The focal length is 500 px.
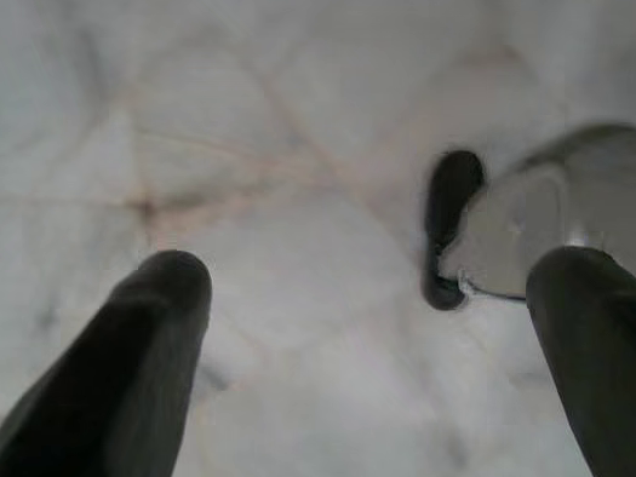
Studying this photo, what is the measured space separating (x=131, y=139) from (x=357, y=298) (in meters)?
0.341

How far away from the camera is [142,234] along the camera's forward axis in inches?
24.67

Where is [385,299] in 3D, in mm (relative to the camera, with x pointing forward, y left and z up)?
(599, -83, -75)

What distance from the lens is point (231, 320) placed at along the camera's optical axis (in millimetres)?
625

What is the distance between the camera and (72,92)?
620mm

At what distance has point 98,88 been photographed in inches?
24.25

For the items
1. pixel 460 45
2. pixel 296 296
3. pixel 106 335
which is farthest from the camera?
pixel 296 296

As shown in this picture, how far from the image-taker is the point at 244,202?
0.604 m

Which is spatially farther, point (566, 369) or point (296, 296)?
point (296, 296)

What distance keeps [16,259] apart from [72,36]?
291 millimetres

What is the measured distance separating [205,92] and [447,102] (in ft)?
0.934

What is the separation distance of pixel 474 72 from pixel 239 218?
32.3 cm

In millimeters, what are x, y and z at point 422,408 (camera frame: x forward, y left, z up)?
(609, -131, -214)

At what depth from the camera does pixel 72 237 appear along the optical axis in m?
0.638

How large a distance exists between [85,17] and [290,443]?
589 millimetres

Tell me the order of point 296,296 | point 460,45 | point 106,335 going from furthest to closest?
1. point 296,296
2. point 460,45
3. point 106,335

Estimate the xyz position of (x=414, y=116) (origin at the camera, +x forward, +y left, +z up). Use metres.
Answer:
(0.566, -0.111, 0.140)

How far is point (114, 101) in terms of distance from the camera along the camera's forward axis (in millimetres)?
615

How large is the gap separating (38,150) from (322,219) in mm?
372

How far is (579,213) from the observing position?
22.9 centimetres

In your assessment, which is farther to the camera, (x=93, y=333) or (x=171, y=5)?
(x=171, y=5)

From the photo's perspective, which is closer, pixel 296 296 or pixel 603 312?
pixel 603 312

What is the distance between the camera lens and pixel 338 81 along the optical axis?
57.1 centimetres
